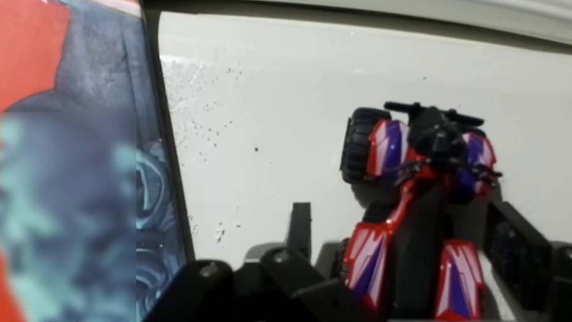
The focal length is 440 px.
* **distance from camera to the magazine @ 96,46:** 19.7 centimeters.
* **depth gap the worktop @ 257,96 vs the toy car @ 418,223:** 5.4 centimeters.
* **the worktop @ 257,96 distance from the magazine @ 96,46:** 7.1 centimeters.
* **the toy car @ 418,223–the spot at pixel 527,85 distance:** 9.7 centimeters.
* **the spot at pixel 179,4/the spot at pixel 489,62 closer to camera:** The spot at pixel 489,62.
* **camera range to the spot at pixel 56,267:** 17.7 centimeters.
